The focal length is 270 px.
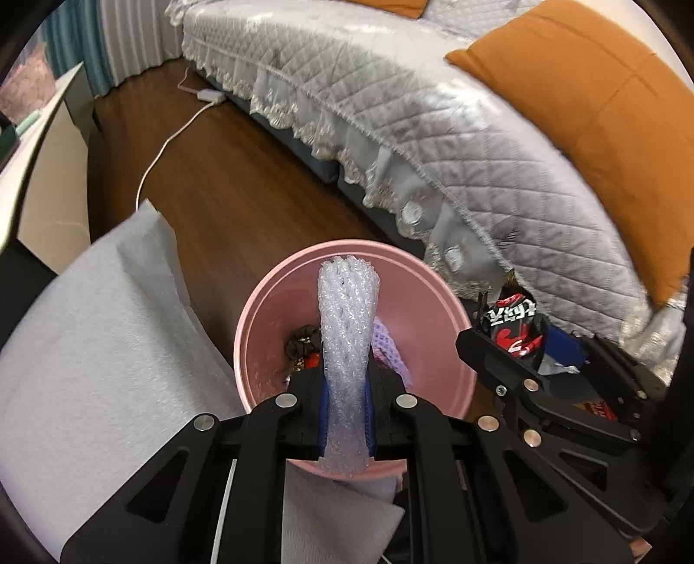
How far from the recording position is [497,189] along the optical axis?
0.940ft

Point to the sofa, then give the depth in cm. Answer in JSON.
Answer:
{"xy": [477, 143], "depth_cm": 27.0}

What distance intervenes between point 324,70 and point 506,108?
314 millimetres

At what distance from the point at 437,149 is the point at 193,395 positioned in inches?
15.62

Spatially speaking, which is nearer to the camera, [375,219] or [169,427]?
[169,427]

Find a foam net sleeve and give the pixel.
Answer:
[347, 329]

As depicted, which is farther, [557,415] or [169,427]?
[169,427]

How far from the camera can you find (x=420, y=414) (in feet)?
0.22

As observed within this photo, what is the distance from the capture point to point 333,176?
23.35 inches

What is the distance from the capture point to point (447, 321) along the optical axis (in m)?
0.30

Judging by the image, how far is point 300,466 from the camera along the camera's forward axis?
0.19 metres

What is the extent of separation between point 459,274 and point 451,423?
0.38m

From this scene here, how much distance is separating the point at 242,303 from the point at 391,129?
430mm

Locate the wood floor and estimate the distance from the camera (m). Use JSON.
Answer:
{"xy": [243, 182], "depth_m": 0.649}

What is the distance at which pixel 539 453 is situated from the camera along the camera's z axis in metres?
0.05

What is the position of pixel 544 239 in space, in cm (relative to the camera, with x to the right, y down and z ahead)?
(24.7, -5.5, 26.6)

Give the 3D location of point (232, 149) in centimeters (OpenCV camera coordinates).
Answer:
(-36.0, -41.6, 70.0)

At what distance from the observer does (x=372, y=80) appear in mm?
320

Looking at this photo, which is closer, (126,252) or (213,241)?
(126,252)

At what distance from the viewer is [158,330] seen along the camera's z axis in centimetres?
19.4
